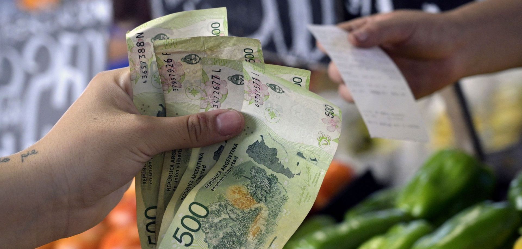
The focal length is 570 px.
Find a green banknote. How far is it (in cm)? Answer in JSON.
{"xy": [189, 91], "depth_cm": 34.5}
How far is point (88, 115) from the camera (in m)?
0.338
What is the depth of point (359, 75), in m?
0.456
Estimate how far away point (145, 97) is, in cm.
34.7
